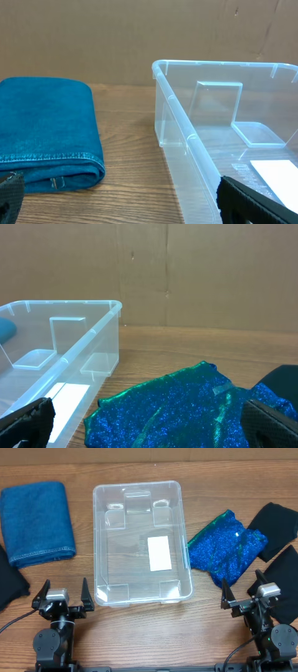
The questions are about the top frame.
> distance from camera to the folded blue denim cloth near <33, 133> in m?
Roughly 0.302 m
> which way to nudge the arm for the folded blue denim cloth near <33, 133>, left or right
Left
